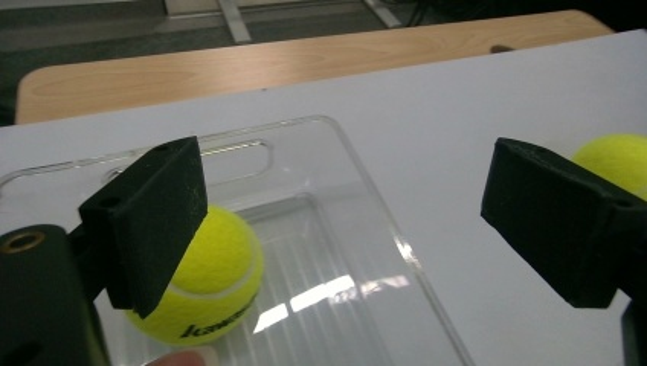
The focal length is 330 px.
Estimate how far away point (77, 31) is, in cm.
136.0
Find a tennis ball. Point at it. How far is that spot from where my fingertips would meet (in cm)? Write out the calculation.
Where the fingertips would meet: at (337, 168), depth ≈ 10.8 cm
Tennis ball: at (214, 285), depth ≈ 13.4 cm
Ahead = object depth - fingertip depth = 13.4 - 10.8 = 2.6 cm
Right of the fingertips ≈ -4.9 cm
Down from the fingertips ≈ 4.7 cm
Straight-line distance = sqrt(ahead^2 + right^2 + down^2) = sqrt(2.6^2 + (-4.9)^2 + 4.7^2) = 7.3 cm
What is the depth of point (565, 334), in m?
0.212
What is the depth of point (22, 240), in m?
0.063
